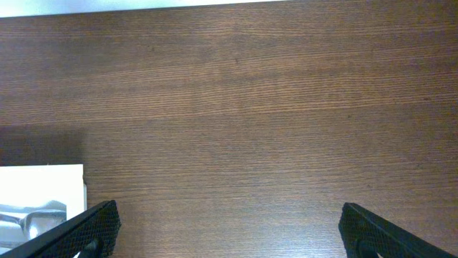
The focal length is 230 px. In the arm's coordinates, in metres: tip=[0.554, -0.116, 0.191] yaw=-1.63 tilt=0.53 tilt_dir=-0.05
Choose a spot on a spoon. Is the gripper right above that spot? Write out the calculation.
Spoon: pixel (41, 219)
Going straight down, the gripper lands at: (228, 171)
Offset right in the picture ~ -0.227 m
Offset up in the picture ~ -0.061 m
Picture right, in the arm's axes = (cos(yaw), sin(yaw)) = (cos(-1.63), sin(-1.63)) = (-0.059, -0.998)
Picture up, in the arm's axes = (-sin(yaw), cos(yaw)) = (0.998, -0.059)
Move = offset right * picture right + offset up * picture up = -0.227 * (-0.059, -0.998) + (-0.061) * (0.998, -0.059) = (-0.047, 0.230) m
New position = tip + move = (0.554, -0.116) + (-0.047, 0.230) = (0.507, 0.114) m
Distance to move = sqrt((-0.047)**2 + 0.230**2) = 0.235 m
Lined up (within 0.02 m)? 0.235 >= 0.02, so no
